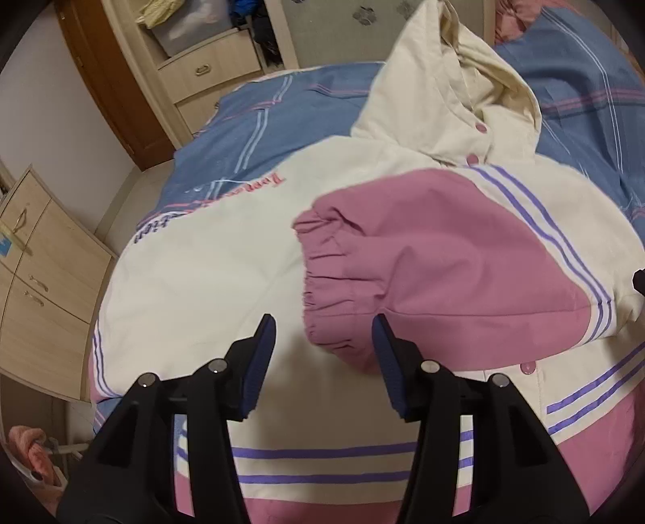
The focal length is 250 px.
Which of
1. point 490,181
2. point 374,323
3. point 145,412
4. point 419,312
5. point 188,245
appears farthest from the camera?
point 188,245

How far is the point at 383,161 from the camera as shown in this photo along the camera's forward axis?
225 millimetres

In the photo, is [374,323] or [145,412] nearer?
[145,412]

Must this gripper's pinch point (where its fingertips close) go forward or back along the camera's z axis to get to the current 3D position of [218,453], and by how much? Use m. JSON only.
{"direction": "back", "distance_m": 0.089}

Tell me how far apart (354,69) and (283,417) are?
72.2 centimetres

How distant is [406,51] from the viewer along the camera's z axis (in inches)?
8.02

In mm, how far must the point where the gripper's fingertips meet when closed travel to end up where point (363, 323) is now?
27

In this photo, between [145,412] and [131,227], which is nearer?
[145,412]

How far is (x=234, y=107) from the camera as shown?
51.4 centimetres

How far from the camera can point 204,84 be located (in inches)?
29.76

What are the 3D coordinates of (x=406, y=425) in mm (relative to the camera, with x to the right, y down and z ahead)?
(55, 110, 128)

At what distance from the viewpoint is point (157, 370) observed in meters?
0.149

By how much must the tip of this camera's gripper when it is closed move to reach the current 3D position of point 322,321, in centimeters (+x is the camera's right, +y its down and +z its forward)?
(0.0, 0.3, 1.3)

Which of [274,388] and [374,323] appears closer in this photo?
[374,323]

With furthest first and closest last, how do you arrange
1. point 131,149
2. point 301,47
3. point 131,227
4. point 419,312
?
point 131,149 → point 131,227 → point 301,47 → point 419,312

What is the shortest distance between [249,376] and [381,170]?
207 millimetres

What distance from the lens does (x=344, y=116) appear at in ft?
1.213

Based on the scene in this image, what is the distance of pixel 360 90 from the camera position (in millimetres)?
427

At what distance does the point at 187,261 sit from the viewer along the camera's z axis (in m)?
0.208

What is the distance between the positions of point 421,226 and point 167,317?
0.695 ft

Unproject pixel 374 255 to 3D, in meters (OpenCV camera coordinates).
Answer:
(0.032, -0.001, 0.149)

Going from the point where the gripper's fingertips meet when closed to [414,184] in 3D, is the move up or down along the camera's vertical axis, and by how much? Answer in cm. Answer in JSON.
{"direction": "up", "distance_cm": 8.8}

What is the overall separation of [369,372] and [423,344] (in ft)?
0.132

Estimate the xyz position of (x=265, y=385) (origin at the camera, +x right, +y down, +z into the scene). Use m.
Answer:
(-0.038, 0.086, 0.148)

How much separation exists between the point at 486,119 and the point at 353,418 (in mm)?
349

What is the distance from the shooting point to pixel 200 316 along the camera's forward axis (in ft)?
0.566

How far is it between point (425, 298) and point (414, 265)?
0.069 feet
